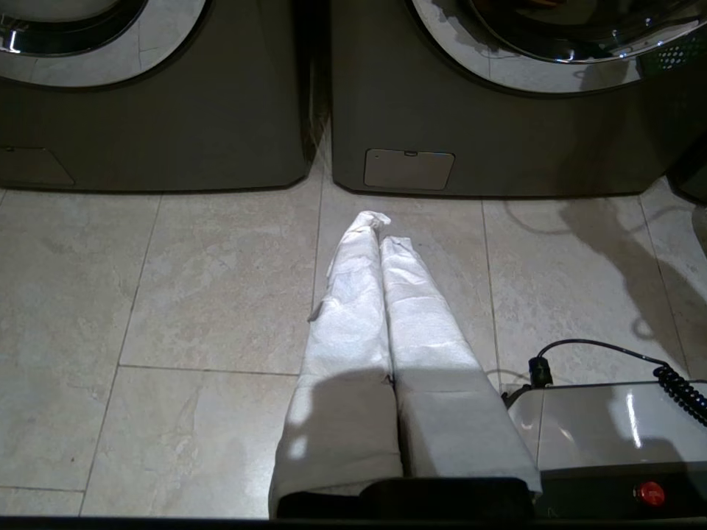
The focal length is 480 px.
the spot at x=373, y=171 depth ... 99.2 centimeters
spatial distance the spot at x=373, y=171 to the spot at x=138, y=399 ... 63.3 centimeters
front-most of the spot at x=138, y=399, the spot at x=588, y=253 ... the spot at x=138, y=399
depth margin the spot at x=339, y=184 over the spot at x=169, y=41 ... 38.7 centimeters
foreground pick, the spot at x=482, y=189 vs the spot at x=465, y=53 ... the spot at x=465, y=53
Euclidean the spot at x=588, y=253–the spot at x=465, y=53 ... 52.7 centimeters
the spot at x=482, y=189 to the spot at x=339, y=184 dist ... 31.0 centimeters
